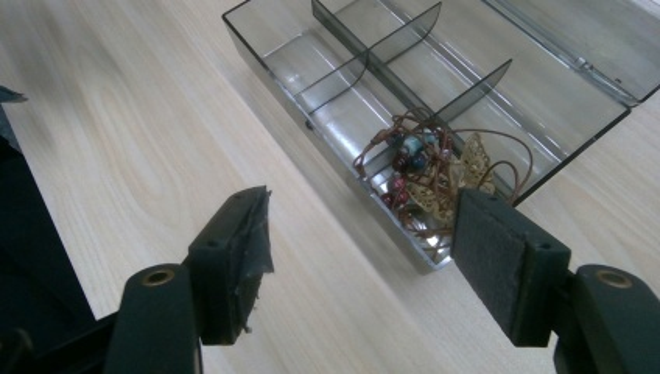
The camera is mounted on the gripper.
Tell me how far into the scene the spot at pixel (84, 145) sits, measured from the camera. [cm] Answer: About 22.5 cm.
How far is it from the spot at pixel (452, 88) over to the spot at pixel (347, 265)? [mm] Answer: About 131 mm.
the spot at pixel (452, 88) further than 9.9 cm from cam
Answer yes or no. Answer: Yes.
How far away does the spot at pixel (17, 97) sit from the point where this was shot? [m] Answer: About 0.200 m.
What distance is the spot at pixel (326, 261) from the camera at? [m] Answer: About 0.186 m.
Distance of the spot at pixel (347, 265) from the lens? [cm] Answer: About 18.5 cm.
